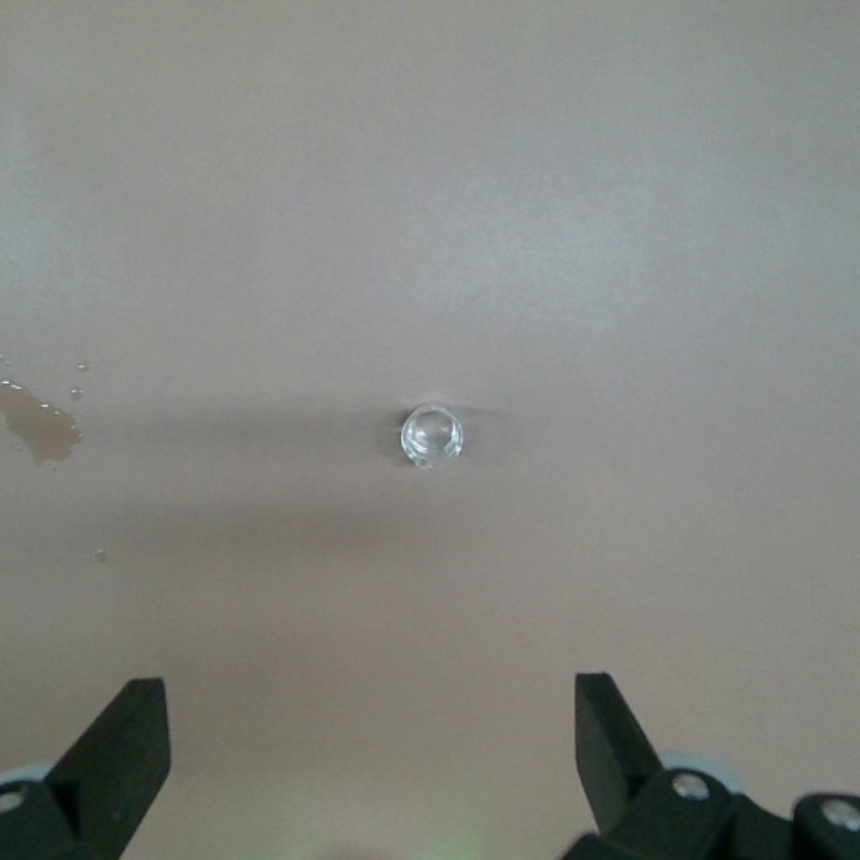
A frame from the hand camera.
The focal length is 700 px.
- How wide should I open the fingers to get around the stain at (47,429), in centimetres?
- 4.5 centimetres
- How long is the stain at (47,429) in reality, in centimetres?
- 8.5 centimetres
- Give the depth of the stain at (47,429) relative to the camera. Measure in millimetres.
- 635 millimetres
